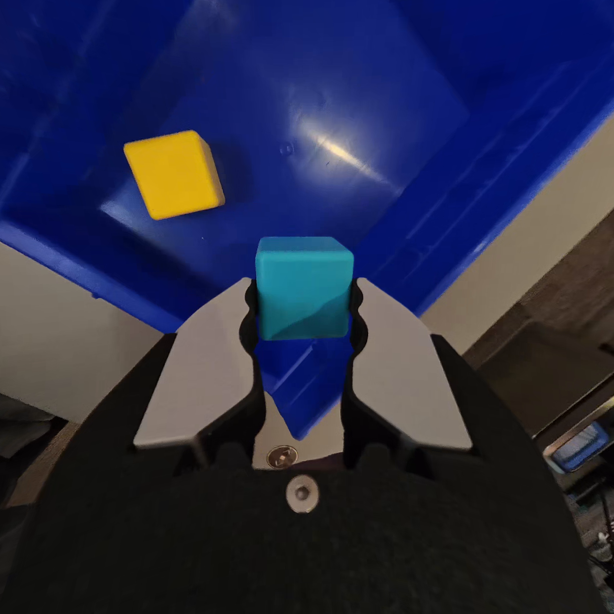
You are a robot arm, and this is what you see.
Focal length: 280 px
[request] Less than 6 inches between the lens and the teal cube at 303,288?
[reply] Yes
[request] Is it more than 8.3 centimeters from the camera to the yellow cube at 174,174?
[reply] Yes
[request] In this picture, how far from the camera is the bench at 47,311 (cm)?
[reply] 21.6
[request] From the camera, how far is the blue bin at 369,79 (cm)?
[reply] 19.2
